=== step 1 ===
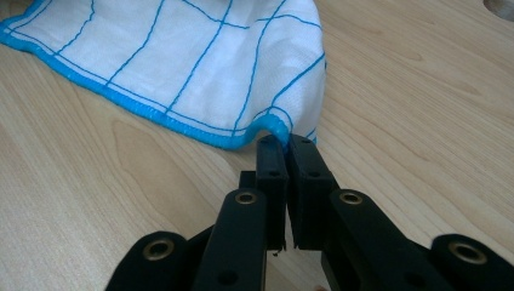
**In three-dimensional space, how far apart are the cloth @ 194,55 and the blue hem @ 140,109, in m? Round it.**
approx. 0.06 meters

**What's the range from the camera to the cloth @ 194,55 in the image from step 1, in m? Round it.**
approx. 0.19 meters

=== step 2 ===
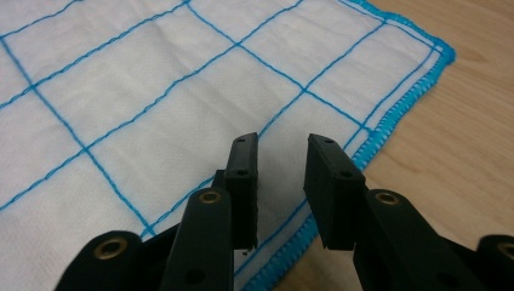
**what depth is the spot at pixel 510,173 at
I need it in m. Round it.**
approx. 0.12 meters

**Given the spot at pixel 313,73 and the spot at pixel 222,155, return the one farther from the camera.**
the spot at pixel 313,73

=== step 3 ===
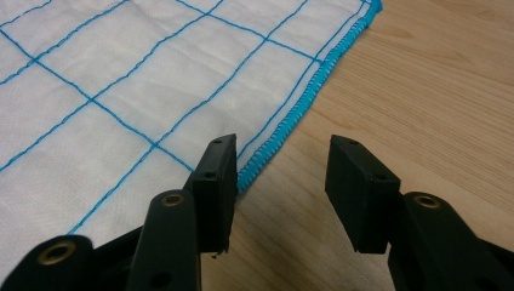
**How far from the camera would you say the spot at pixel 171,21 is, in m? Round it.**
approx. 0.17 meters

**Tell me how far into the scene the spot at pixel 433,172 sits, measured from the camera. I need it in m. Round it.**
approx. 0.12 meters

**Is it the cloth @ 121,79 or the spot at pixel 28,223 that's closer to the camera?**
the spot at pixel 28,223

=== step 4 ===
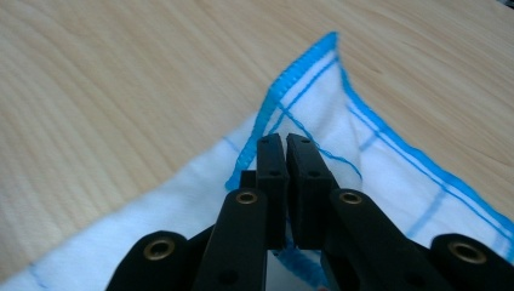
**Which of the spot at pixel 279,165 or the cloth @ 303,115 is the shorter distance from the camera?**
the spot at pixel 279,165

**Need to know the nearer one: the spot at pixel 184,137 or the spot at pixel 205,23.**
the spot at pixel 184,137

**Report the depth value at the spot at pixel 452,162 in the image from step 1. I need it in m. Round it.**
approx. 0.17 meters

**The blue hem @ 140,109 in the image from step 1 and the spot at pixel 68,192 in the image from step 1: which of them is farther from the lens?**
the blue hem @ 140,109 in the image from step 1

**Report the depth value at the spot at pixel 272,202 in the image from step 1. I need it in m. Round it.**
approx. 0.08 meters

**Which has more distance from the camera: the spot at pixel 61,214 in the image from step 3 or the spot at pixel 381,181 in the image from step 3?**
the spot at pixel 61,214 in the image from step 3

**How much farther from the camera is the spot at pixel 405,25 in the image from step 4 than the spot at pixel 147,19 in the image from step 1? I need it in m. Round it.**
0.03 meters

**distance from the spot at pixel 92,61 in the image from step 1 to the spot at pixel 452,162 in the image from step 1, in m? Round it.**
approx. 0.25 meters

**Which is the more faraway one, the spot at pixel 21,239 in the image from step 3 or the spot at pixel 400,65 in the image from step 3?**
the spot at pixel 400,65 in the image from step 3

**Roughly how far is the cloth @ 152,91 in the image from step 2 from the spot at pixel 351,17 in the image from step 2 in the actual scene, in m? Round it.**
approx. 0.13 meters

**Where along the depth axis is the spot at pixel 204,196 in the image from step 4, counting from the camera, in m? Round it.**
approx. 0.12 meters

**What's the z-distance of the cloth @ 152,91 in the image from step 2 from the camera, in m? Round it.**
approx. 0.13 meters

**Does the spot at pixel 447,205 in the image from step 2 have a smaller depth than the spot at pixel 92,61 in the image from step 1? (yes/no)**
yes

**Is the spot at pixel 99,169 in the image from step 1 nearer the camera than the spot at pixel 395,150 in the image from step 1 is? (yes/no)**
yes

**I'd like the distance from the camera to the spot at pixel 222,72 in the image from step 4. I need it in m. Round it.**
approx. 0.17 meters

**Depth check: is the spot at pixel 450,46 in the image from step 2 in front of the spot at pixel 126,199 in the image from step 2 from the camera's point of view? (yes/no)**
no

